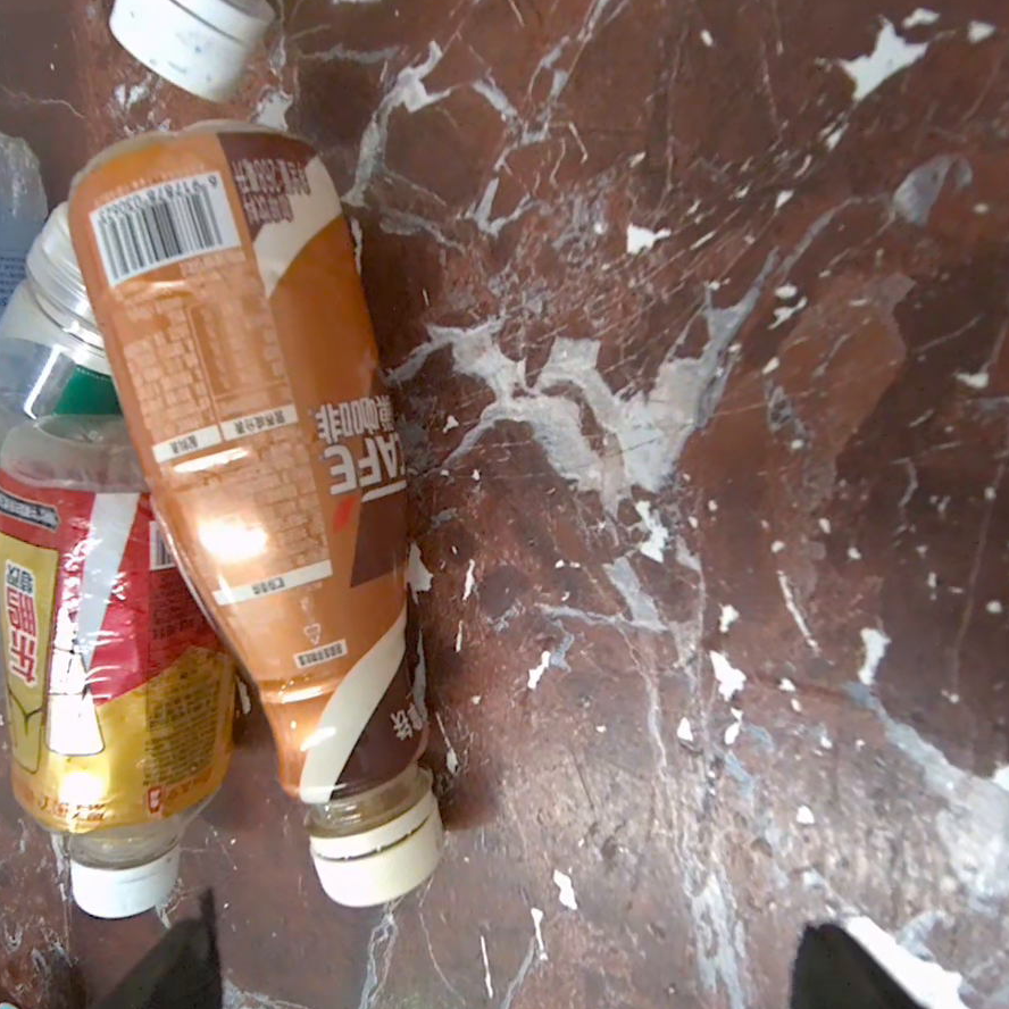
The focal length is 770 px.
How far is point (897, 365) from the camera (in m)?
0.14
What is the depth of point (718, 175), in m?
0.15
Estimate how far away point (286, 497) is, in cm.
15.9
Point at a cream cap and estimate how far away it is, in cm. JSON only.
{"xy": [377, 858], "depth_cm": 18.1}
